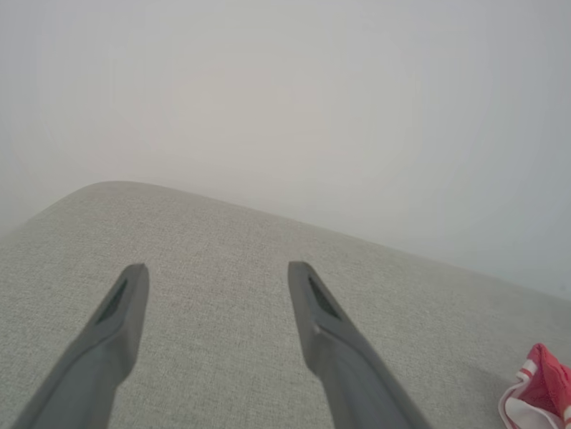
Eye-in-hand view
Estimate the camera's range to the point at (56, 142).
A. 1.992 m
B. 0.624 m
C. 0.349 m
D. 1.114 m
B
How much distance separates the camera from the point at (380, 151)?
A. 0.633 m
B. 0.431 m
A
What's the camera's distance to the point at (127, 47)?
A. 0.546 m
B. 1.048 m
C. 2.010 m
A
If you measured from the camera, would the point at (327, 257) or the point at (477, 250) be closer?
A. the point at (477, 250)
B. the point at (327, 257)
B
Could you estimate how far the point at (187, 87) is from the camera?
A. 0.933 m
B. 0.578 m
B
What's the z-distance of the point at (354, 110) from the camera?
A. 1.140 m
B. 0.602 m
B
